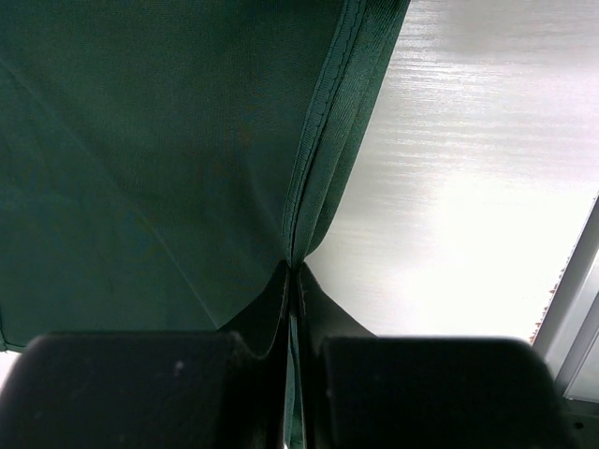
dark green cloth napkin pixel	(140, 159)
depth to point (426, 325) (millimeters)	205
